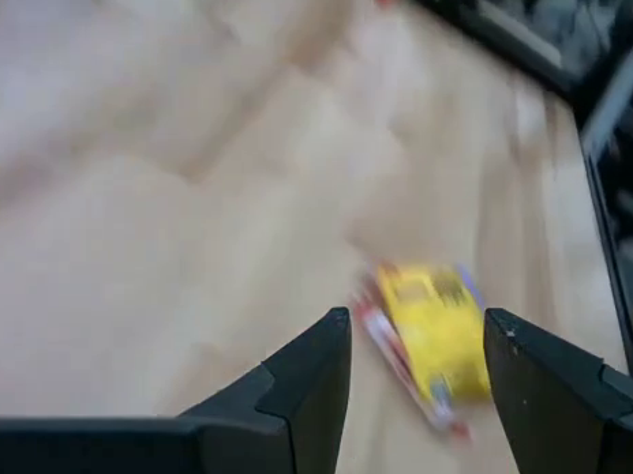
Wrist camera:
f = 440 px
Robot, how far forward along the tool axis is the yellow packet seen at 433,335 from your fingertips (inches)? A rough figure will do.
approximately 4 inches
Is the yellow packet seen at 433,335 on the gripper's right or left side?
right
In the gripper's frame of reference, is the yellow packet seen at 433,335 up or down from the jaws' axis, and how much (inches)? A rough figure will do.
down 3 inches
